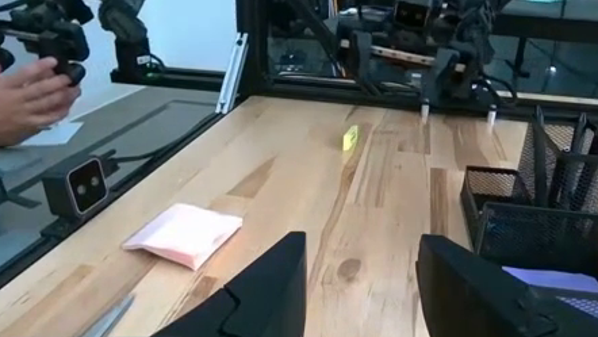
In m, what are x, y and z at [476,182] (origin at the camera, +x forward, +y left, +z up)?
(0.452, -0.188, -0.014)

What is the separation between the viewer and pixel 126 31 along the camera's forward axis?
0.789m

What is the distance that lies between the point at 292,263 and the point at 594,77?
3621 millimetres

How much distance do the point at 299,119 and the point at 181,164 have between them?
214 millimetres

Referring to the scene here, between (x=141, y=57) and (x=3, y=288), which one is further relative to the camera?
(x=141, y=57)

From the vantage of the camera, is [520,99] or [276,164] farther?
[520,99]

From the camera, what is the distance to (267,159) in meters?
0.553

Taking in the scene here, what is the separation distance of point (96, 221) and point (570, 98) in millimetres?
806

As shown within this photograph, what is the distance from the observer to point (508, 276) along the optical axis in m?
0.076

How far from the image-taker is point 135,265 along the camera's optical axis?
36.6 centimetres

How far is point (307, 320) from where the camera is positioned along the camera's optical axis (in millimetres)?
312

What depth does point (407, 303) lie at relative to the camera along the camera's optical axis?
32.5 cm

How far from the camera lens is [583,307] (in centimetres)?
27.0

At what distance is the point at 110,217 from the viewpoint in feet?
1.417

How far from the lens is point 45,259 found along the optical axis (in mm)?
374

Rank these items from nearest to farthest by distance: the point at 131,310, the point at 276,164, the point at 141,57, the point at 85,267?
the point at 131,310 → the point at 85,267 → the point at 276,164 → the point at 141,57

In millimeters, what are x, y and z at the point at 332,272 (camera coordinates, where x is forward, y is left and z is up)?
(358, -28, -85)

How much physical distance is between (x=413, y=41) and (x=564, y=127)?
226 millimetres

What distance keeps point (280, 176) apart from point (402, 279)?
0.207 meters

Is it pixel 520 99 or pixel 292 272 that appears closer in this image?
pixel 292 272

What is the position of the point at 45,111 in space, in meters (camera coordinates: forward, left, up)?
(0.564, 0.314, 0.070)

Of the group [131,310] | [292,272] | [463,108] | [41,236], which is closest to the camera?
[292,272]

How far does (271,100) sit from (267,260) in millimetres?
692
